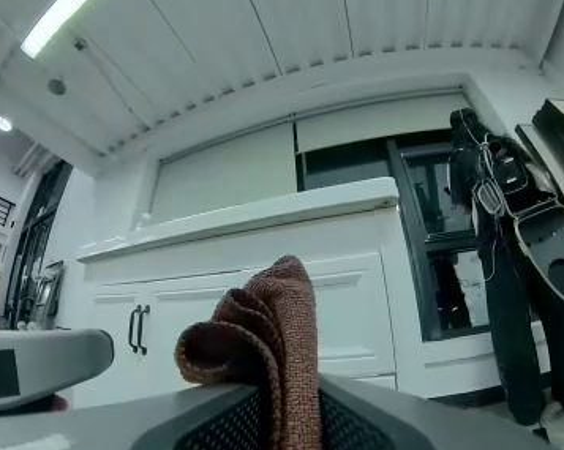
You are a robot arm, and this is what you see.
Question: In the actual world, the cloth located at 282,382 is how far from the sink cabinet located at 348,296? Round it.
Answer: Approximately 37 cm

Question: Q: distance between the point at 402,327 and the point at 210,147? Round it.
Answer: Approximately 276 cm

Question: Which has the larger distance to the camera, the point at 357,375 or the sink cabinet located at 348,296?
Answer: The sink cabinet located at 348,296

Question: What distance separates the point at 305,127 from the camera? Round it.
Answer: Approximately 232 cm

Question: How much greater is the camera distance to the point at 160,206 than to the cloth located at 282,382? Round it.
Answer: Approximately 252 cm

